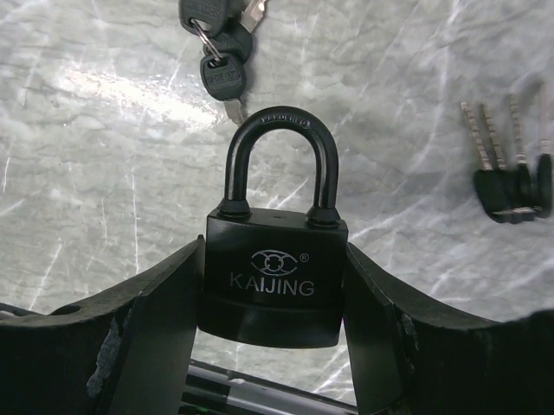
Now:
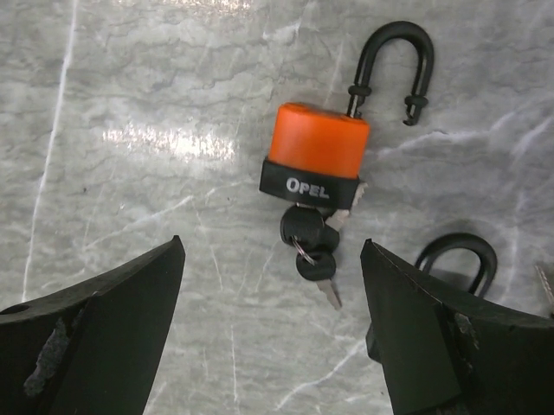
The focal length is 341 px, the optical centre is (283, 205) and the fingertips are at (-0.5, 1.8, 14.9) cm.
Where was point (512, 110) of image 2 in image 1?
out of view
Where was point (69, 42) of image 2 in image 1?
out of view
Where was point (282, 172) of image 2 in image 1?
out of view
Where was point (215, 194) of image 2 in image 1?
out of view
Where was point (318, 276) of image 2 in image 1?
[227, 91]
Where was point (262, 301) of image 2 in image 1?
[167, 134]
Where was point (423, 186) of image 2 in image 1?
out of view
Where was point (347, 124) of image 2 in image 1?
out of view
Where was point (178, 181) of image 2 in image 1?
out of view
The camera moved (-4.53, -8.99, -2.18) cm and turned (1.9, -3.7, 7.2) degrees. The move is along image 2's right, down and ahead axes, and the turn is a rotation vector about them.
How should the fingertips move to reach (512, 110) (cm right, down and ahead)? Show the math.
Match in image 1: out of view, so can't triangulate
Estimated depth ~ 15.2 cm
Right of the camera = (x - centre x) * depth / focal length = (512 - 283) * 15.2 / 341 = 10.2 cm
Down from the camera = (y - centre y) * depth / focal length = (110 - 205) * 15.2 / 341 = -4.2 cm
Offset = (right, down, depth) - fingertips = (10.2, -4.2, 15.2) - (-0.5, 1.8, 14.9) = (10.7, -6.0, 0.3) cm
Is that point where the fingertips would close? no
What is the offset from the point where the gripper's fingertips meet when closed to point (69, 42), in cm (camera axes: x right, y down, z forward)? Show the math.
Match in image 1: out of view, so can't triangulate
Estimated depth ~ 16.4 cm
Right of the camera ~ -10.4 cm
Down from the camera ~ -8.0 cm
Offset = (right, down, depth) - fingertips = (-10.4, -8.0, 16.4) - (-0.5, 1.8, 14.9) = (-9.9, -9.8, 1.5) cm
Is that point where the fingertips would close? no
